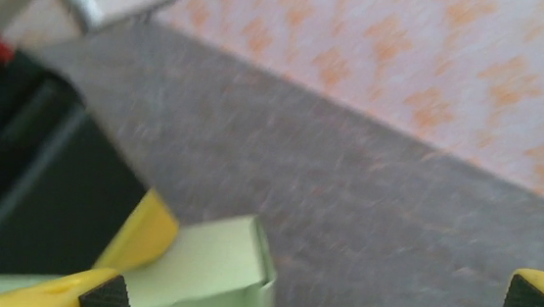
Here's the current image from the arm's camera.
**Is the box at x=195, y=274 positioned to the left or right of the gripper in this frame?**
left

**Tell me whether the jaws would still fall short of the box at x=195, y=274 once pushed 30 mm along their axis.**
yes

